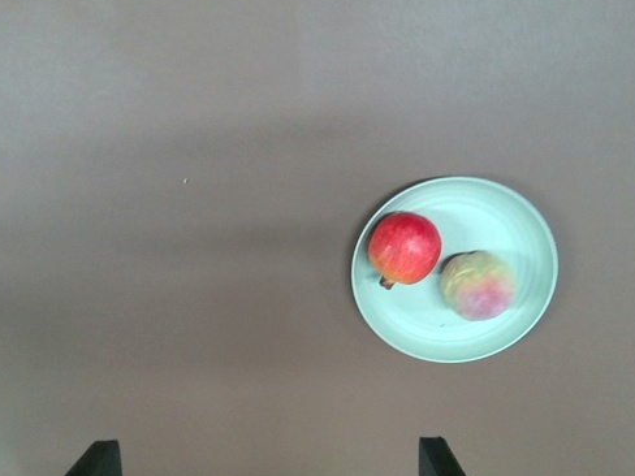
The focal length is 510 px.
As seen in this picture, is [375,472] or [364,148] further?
[375,472]

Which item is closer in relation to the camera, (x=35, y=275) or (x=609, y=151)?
(x=609, y=151)

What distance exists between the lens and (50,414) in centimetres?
74.4

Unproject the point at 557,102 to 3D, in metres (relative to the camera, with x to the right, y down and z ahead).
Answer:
(0.246, -0.139, 0.529)

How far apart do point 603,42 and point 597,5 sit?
34 millimetres

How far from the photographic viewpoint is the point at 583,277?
1.900 feet

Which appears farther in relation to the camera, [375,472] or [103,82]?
[375,472]

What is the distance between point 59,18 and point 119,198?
21.0cm

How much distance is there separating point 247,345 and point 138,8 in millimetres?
421

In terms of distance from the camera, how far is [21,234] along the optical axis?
656 mm

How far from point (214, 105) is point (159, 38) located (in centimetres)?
9.3

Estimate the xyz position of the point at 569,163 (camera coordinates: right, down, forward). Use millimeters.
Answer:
(268, -79, 545)

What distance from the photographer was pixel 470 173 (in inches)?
22.11

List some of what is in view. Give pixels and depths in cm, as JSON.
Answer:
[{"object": "green plate", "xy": [496, 216], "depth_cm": 56.8}]

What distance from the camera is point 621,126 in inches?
20.77

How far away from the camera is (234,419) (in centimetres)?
70.2

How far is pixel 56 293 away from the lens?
677 mm

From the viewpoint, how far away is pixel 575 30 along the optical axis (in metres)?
0.508
